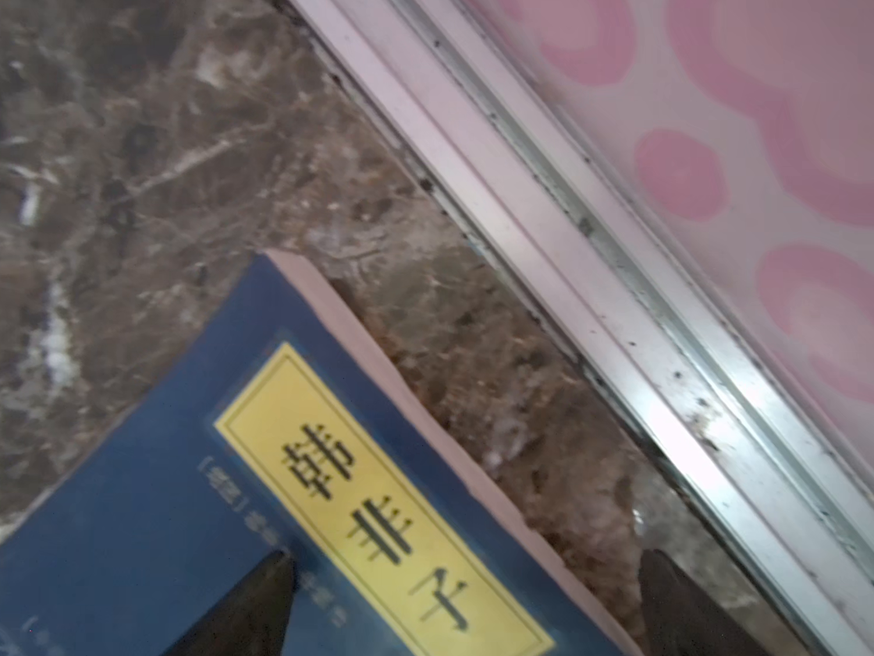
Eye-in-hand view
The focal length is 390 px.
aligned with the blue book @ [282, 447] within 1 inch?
nope
